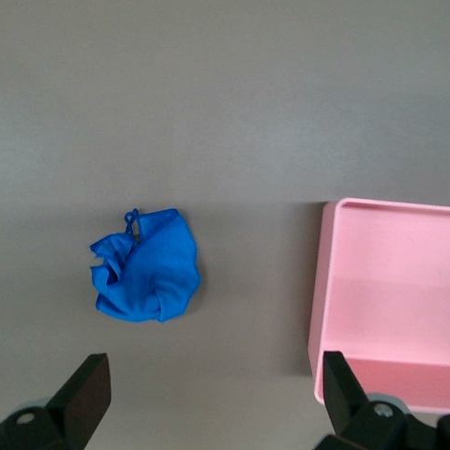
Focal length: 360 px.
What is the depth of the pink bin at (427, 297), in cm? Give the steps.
Physical span ≈ 26.2 cm
Edges: (420, 411), (438, 207)
Apparent span = √((438 − 420)² + (411 − 207)²) = 205 px
Distance from the camera = focal length × physical span ÷ apparent span = 360 × 26.2 ÷ 205 = 46.0 cm
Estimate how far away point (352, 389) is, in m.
0.12
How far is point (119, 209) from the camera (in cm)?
50.1
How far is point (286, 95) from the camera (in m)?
0.47
